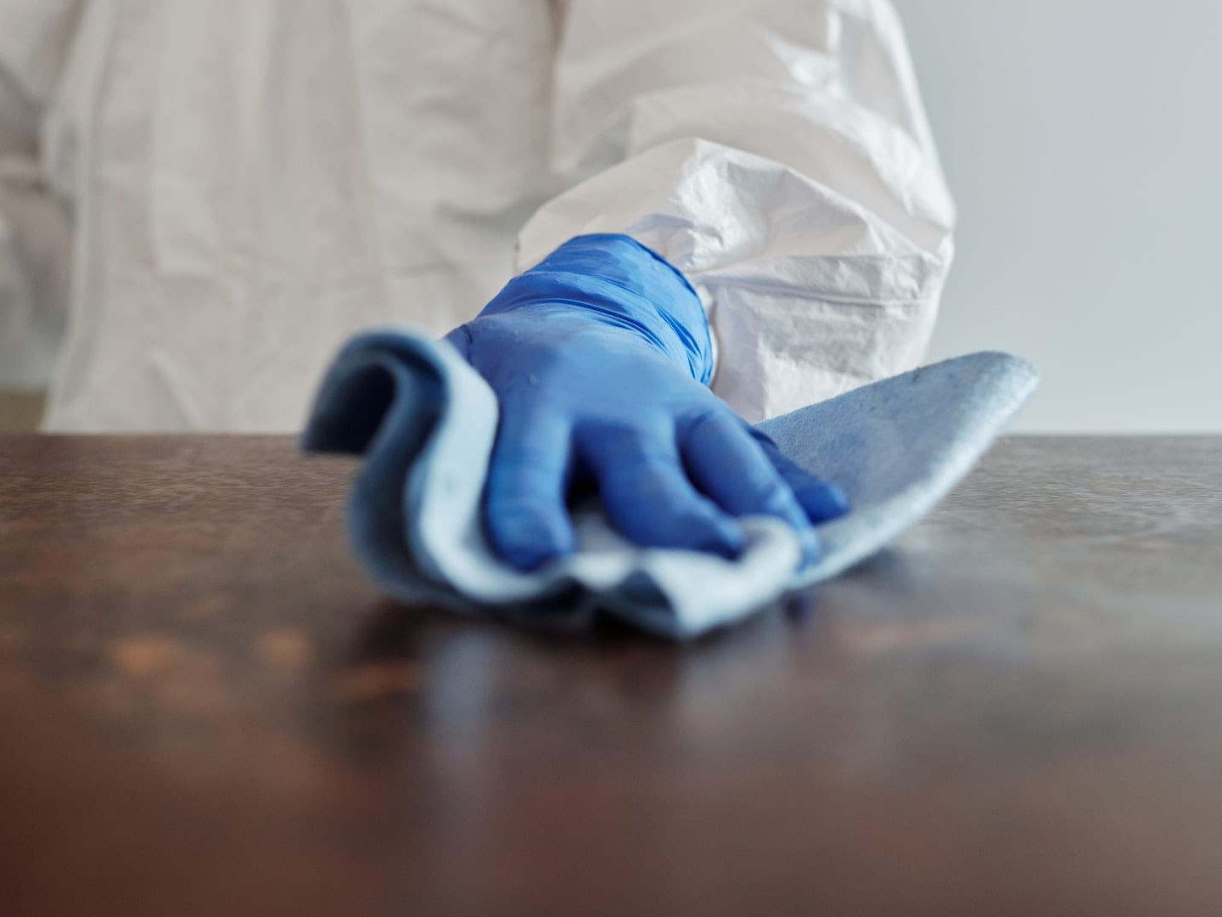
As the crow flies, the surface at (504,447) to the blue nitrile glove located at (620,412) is 0.05 m.
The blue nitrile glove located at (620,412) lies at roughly 0.65 m from the camera.
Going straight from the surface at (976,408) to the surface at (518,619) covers 0.22 m.
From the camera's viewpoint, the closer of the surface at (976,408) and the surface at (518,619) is the surface at (518,619).
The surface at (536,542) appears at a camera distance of 0.57 m.
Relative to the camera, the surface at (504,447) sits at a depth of 0.62 m.
